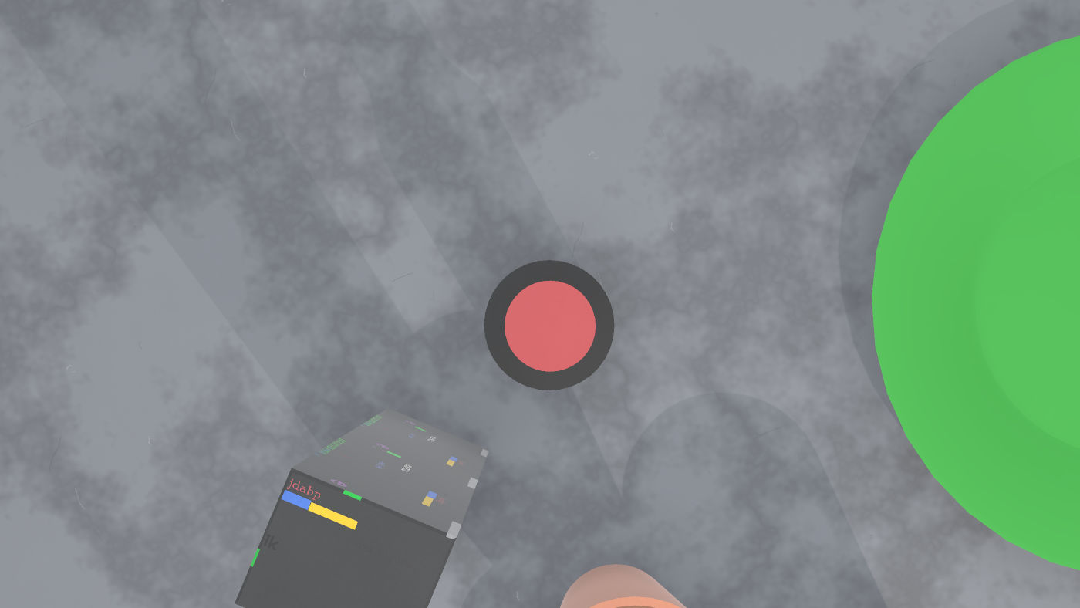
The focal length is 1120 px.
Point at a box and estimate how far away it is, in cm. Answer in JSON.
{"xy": [366, 519], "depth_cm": 28.7}
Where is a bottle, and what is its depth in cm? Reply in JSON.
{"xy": [548, 325], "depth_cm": 36.8}
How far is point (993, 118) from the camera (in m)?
0.459
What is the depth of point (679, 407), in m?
0.474
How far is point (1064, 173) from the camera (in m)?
0.471
